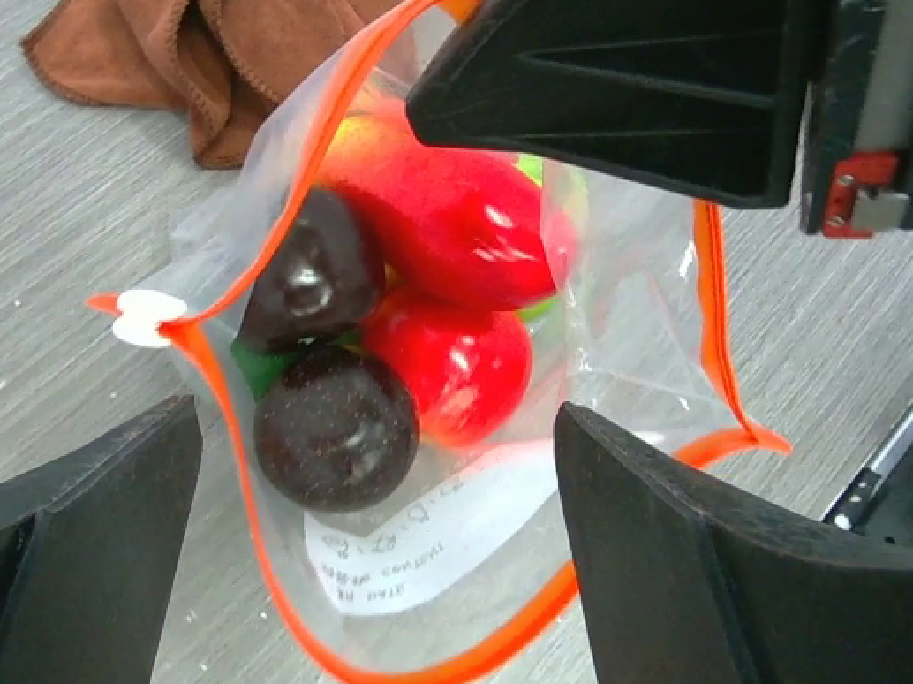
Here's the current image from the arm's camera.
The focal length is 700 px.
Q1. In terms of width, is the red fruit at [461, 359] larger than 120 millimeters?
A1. No

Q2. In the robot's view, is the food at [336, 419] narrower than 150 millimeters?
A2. Yes

